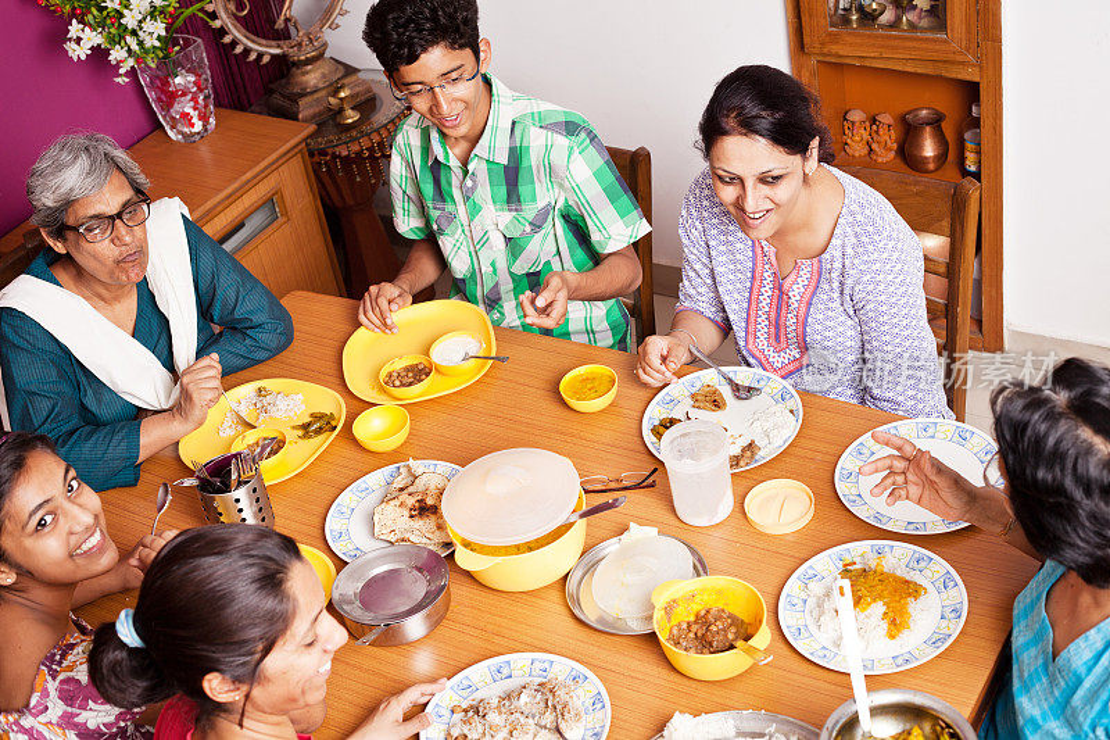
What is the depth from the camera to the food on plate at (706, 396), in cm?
194.3
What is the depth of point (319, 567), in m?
1.72
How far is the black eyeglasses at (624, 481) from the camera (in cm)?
177.9
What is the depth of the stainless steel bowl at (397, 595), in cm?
161.3
